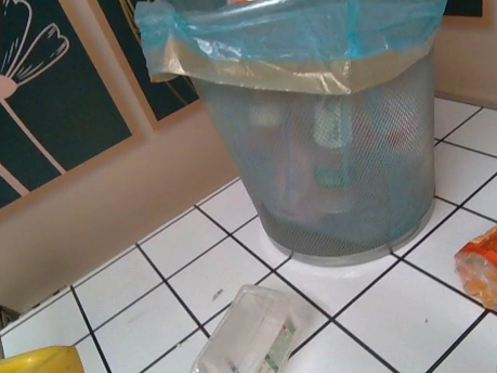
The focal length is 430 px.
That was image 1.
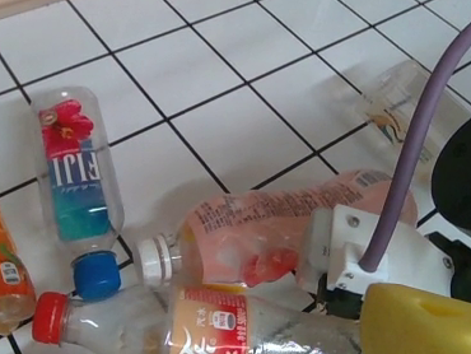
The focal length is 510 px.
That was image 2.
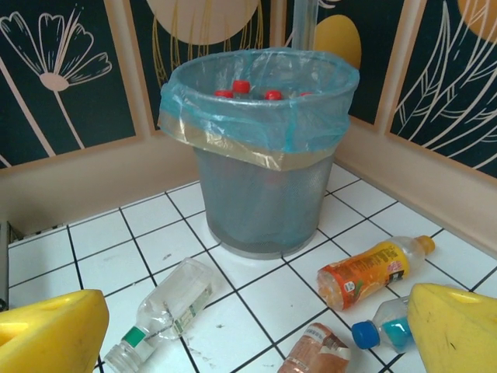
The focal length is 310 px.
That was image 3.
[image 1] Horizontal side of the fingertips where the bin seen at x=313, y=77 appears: right
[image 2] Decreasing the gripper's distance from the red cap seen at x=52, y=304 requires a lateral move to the left.
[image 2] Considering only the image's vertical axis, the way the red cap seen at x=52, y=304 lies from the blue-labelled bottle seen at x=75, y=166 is down.
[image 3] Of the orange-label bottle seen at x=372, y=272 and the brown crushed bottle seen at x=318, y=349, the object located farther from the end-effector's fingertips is the orange-label bottle.
